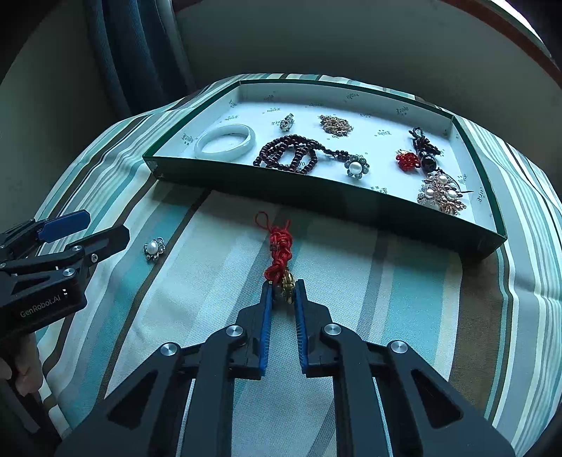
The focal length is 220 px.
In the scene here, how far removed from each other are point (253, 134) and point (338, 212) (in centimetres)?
13.4

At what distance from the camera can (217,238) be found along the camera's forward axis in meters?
0.155

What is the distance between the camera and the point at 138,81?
0.506 m

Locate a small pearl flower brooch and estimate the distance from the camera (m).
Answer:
[154, 248], 0.148 m

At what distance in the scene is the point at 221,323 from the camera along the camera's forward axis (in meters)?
0.121

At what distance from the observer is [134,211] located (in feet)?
0.599

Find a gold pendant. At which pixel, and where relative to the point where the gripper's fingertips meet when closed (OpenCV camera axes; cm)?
(281, 253), offset (-0.2, -2.6, -0.2)

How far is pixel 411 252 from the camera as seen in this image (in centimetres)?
13.4

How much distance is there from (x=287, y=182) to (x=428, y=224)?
0.100 m

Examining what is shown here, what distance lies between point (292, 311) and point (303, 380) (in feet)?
0.138

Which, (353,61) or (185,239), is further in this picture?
(353,61)

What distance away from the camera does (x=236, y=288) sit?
0.133 meters

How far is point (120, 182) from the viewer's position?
0.717ft

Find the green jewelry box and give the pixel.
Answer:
(315,200)

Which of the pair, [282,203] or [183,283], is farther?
[282,203]

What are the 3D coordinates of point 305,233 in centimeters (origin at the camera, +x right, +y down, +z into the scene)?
(1.6, -0.1, 15.0)

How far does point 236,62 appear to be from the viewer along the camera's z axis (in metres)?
0.610

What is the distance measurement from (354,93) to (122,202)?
1.076 feet

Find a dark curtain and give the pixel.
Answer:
(140,56)

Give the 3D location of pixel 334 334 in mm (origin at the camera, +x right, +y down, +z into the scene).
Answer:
(19, 37, 72)

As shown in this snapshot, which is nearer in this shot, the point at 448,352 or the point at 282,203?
the point at 448,352
